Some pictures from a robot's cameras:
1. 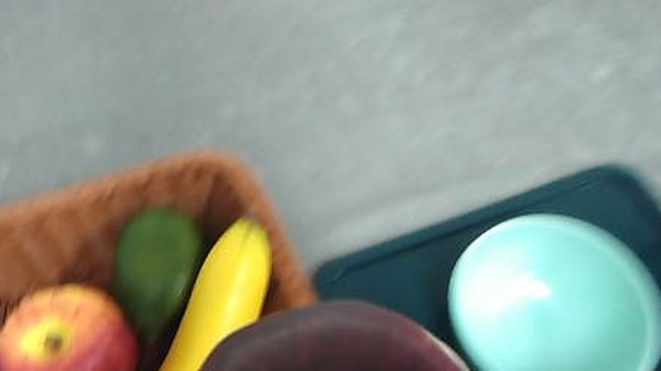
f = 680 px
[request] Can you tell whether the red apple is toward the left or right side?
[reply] left
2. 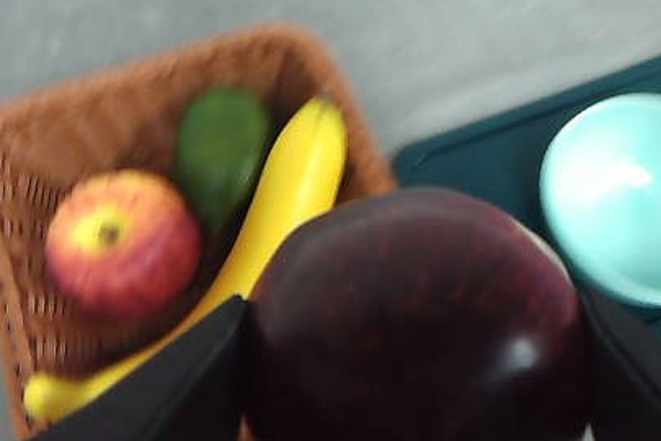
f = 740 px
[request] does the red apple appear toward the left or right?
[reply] left
